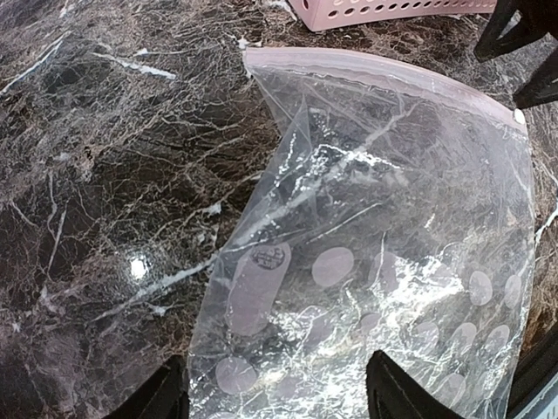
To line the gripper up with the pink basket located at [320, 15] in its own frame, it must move 14.2 cm up.
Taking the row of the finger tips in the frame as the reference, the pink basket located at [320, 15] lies above it.
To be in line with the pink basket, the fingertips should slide 3.2 cm to the right.
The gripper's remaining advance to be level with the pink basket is 16.4 cm.
